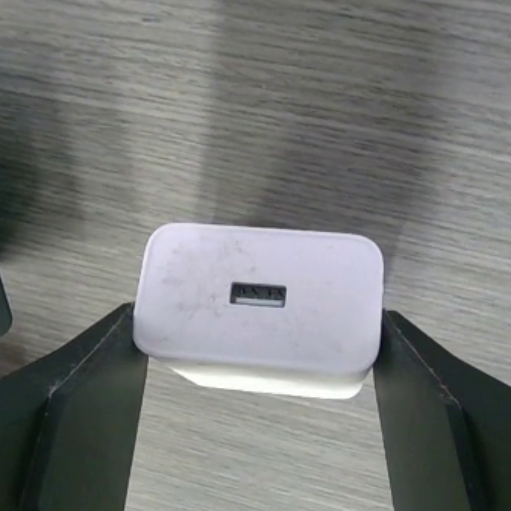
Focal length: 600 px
The distance from the camera to the USB port is 13.6cm.
